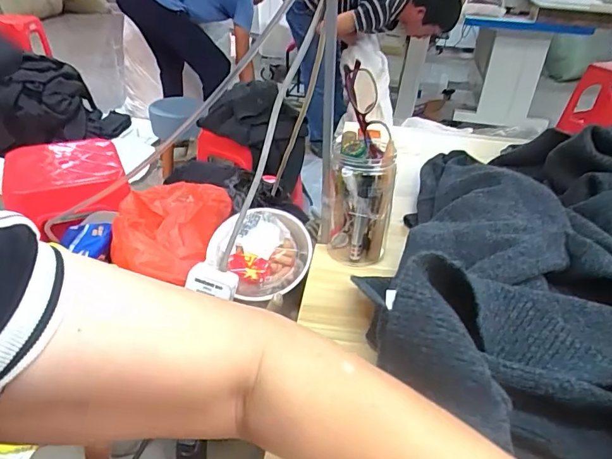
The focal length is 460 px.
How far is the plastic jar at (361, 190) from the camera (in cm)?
60.7
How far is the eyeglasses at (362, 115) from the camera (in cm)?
56.1
